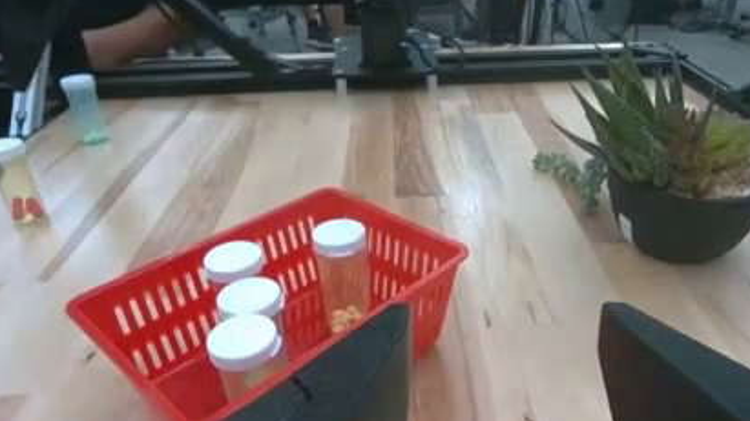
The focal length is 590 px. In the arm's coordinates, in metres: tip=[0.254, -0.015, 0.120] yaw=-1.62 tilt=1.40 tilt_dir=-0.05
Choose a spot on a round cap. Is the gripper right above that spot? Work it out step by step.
Round cap: at (243, 341)
Spot straight below the gripper: below the image
Error right in the image ≈ -0.086 m
Error up in the image ≈ 0.086 m
Image right, in the arm's axes = (cos(yaw), sin(yaw)) = (cos(-1.62), sin(-1.62)) = (-0.049, -0.999)
Image up, in the arm's axes = (-sin(yaw), cos(yaw)) = (0.999, -0.049)
Move = error right × image right + error up × image up = -0.086 × (-0.049, -0.999) + 0.086 × (0.999, -0.049) = (0.090, 0.082) m
Target = tip + move = (0.254, -0.015) + (0.090, 0.082) = (0.344, 0.067) m
Distance to move = √(0.090² + 0.082²) = 0.122 m
Lined up (within 0.02 m)? 0.122 ≥ 0.02, so no
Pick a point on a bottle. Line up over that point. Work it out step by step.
Bottle: at (336, 236)
Spot straight below the gripper: below the image
Error right in the image ≈ -0.064 m
Error up in the image ≈ 0.166 m
Image right, in the arm's axes = (cos(yaw), sin(yaw)) = (cos(-1.62), sin(-1.62)) = (-0.049, -0.999)
Image up, in the arm's axes = (-sin(yaw), cos(yaw)) = (0.999, -0.049)
Move = error right × image right + error up × image up = -0.064 × (-0.049, -0.999) + 0.166 × (0.999, -0.049) = (0.169, 0.056) m
Target = tip + move = (0.254, -0.015) + (0.169, 0.056) = (0.423, 0.041) m
Distance to move = √(0.169² + 0.056²) = 0.178 m
Lined up before the move (within 0.02 m)? 0.178 ≥ 0.02, so no
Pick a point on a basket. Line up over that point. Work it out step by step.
Basket: at (146, 314)
Spot straight below the gripper: below the image
Error right in the image ≈ -0.148 m
Error up in the image ≈ 0.130 m
Image right, in the arm's axes = (cos(yaw), sin(yaw)) = (cos(-1.62), sin(-1.62)) = (-0.049, -0.999)
Image up, in the arm's axes = (-sin(yaw), cos(yaw)) = (0.999, -0.049)
Move = error right × image right + error up × image up = -0.148 × (-0.049, -0.999) + 0.130 × (0.999, -0.049) = (0.137, 0.141) m
Target = tip + move = (0.254, -0.015) + (0.137, 0.141) = (0.391, 0.126) m
Distance to move = √(0.137² + 0.141²) = 0.197 m
Lined up before the move (within 0.02 m)? 0.197 ≥ 0.02, so no
